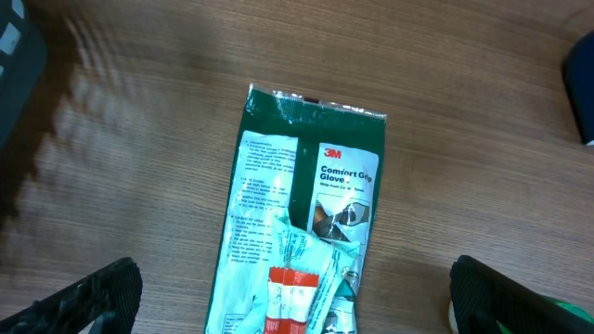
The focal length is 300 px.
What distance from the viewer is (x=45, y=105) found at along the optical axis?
26.2cm

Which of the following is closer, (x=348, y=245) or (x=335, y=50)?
(x=348, y=245)

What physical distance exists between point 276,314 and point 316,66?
228 millimetres

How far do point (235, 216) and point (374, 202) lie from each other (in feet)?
0.423

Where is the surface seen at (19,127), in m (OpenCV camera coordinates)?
(-0.240, -0.034, 0.256)

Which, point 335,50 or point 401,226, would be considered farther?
point 335,50

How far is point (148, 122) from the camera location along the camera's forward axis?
27.2 centimetres

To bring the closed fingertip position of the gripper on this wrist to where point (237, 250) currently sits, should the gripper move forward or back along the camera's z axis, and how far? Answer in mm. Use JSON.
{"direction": "forward", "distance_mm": 156}

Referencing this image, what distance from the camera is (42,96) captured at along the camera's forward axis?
0.263m

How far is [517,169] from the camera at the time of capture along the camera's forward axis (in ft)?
1.044

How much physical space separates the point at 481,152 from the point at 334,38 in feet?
0.640

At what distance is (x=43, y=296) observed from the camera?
23.8 centimetres

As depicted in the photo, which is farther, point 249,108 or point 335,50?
point 335,50

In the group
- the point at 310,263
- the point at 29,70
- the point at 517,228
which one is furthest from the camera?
the point at 517,228

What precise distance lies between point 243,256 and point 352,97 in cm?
18.3

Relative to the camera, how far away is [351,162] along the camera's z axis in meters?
0.277

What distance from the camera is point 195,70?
0.939 feet

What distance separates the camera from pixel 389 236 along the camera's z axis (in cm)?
28.6

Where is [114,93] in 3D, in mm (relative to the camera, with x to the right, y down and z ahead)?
(-168, -68, 272)

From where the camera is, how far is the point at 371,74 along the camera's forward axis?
0.312 meters

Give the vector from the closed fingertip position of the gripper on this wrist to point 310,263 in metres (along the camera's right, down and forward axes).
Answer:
(0.009, 0.037, 0.127)

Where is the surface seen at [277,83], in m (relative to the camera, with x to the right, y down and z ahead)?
(-0.020, -0.083, 0.295)

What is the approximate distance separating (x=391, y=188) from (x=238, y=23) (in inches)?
8.78

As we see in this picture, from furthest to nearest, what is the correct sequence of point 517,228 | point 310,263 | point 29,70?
point 517,228 → point 29,70 → point 310,263

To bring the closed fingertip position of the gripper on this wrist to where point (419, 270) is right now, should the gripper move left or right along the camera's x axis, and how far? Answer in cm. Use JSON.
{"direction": "right", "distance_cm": 11.6}

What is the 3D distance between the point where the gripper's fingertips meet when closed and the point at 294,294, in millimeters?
114

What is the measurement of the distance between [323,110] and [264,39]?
3.71 inches
